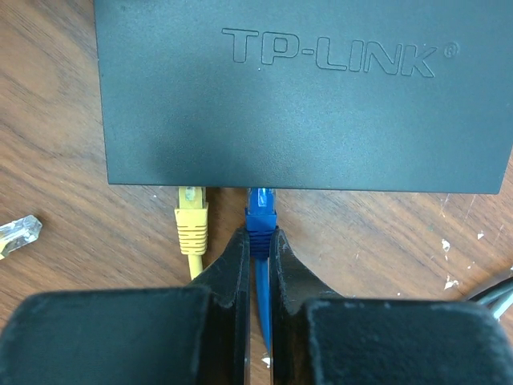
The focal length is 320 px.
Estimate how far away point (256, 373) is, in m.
0.18
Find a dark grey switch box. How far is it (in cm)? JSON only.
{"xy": [296, 94], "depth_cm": 10.9}
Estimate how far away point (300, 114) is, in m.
0.11
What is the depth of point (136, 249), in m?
0.15
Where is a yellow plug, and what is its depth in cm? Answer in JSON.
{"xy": [191, 212], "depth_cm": 12.9}
